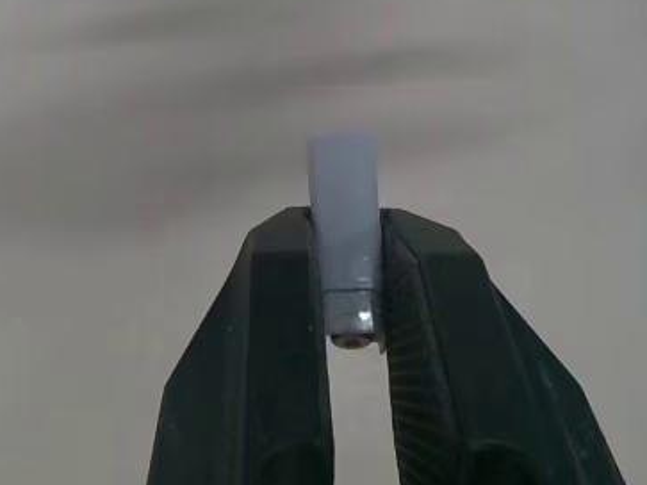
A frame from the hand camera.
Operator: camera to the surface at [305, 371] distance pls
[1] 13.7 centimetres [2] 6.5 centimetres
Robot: 2
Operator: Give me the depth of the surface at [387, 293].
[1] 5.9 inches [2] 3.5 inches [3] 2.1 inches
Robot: 2
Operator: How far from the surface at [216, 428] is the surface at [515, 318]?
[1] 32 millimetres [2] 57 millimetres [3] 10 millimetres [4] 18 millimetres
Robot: 1
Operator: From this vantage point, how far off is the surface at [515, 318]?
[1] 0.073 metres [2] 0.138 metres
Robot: 1
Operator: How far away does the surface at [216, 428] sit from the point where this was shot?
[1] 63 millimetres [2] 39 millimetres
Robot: 1
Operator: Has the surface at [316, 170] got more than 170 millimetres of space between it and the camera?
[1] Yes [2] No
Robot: 2
